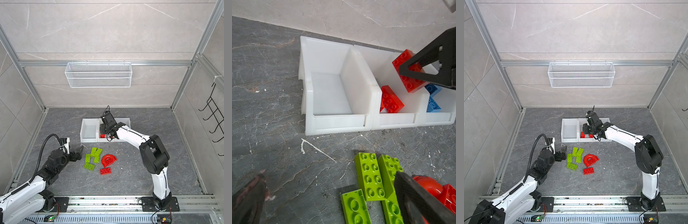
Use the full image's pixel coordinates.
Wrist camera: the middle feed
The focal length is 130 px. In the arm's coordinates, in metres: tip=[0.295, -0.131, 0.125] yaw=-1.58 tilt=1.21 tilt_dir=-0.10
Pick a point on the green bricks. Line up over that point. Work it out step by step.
Green bricks: pixel (369, 176)
Going straight down, the gripper lands at: (309, 208)
Gap right in the picture: about 0.085 m
Gap up in the picture: about 0.038 m
Picture right, in the arm's axes = (cos(yaw), sin(yaw)) = (cos(-1.58), sin(-1.58)) = (-0.009, -1.000)
Picture up, in the arm's axes = (-sin(yaw), cos(yaw)) = (1.000, -0.009)
Move = gap right * picture right + gap up * picture up = 0.085 * (-0.009, -1.000) + 0.038 * (1.000, -0.009) = (0.037, -0.085) m
Goal = tip + move = (0.295, -0.131) + (0.037, -0.085) = (0.332, -0.216) m
Distance to move = sqrt(0.037^2 + (-0.085)^2) = 0.093 m
Lined up already (within 0.02 m)? 0.093 >= 0.02, so no
